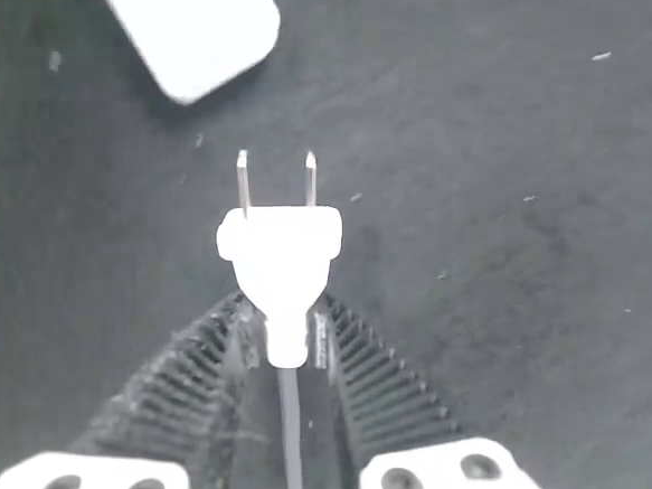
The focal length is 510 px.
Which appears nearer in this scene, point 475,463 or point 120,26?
point 475,463

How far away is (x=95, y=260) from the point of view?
0.481ft

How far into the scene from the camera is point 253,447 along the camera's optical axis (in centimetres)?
16.9

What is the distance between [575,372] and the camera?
0.181 m

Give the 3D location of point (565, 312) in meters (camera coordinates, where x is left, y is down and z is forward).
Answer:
(-0.081, 0.023, 0.174)

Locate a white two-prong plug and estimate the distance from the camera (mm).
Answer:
(279, 250), 109 mm

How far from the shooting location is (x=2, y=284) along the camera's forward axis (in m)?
0.144

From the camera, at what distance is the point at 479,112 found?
0.501 feet

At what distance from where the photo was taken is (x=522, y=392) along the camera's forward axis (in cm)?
18.0

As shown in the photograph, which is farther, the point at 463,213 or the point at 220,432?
the point at 463,213

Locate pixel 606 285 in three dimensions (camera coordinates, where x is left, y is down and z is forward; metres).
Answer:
(-0.095, 0.014, 0.174)

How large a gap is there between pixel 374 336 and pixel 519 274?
8.0 centimetres

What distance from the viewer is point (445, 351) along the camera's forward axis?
0.171 m

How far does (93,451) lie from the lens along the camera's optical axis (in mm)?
77

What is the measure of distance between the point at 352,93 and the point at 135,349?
0.100 meters

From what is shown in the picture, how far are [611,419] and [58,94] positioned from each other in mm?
211

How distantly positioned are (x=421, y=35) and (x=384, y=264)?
0.068 m

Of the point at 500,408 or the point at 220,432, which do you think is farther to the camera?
the point at 500,408
